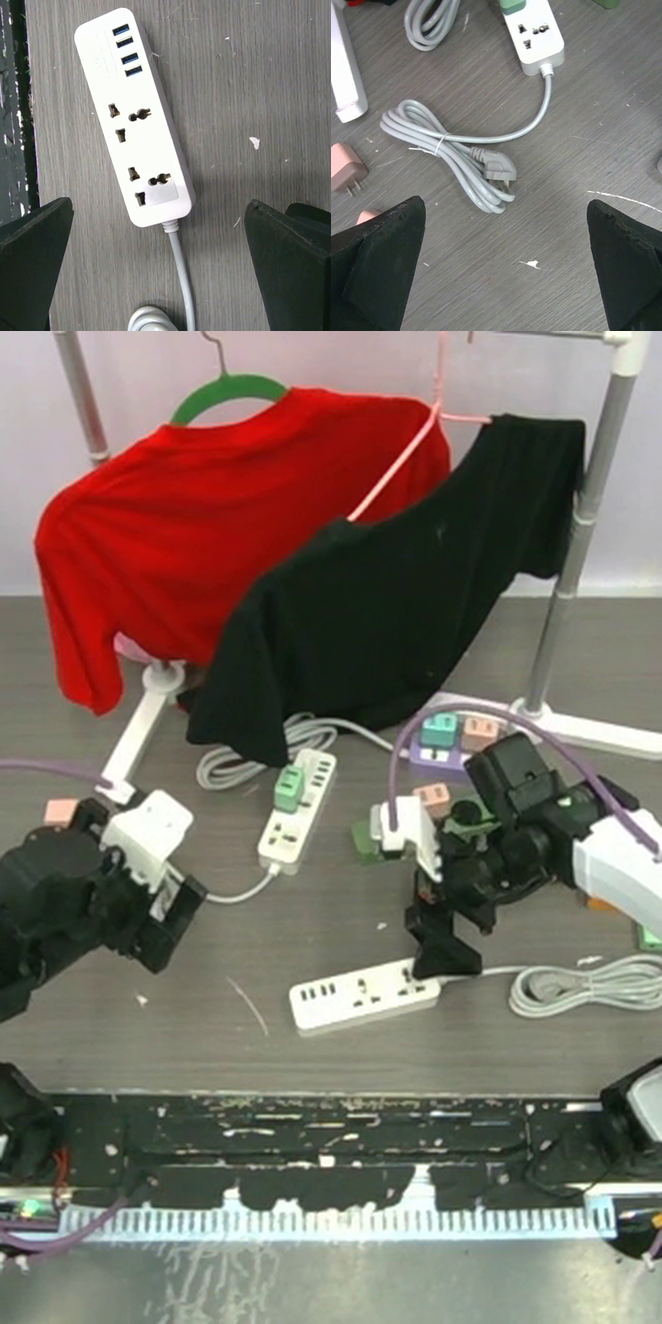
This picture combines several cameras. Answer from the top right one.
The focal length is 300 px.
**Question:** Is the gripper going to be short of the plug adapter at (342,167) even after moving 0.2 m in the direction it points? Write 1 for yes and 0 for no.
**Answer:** 0

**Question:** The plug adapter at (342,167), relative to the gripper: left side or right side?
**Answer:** Left.

